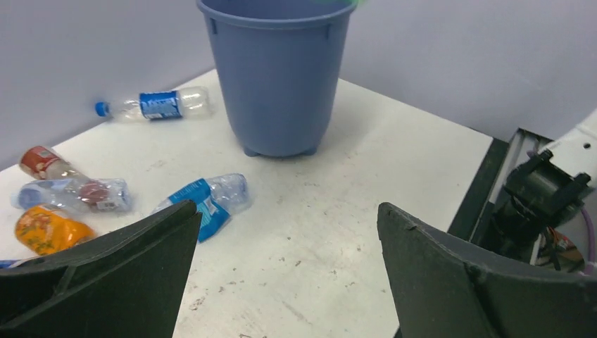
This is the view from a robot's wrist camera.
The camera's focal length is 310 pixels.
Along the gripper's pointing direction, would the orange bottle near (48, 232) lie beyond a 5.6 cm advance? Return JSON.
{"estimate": true}
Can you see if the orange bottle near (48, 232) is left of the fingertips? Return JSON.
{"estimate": true}
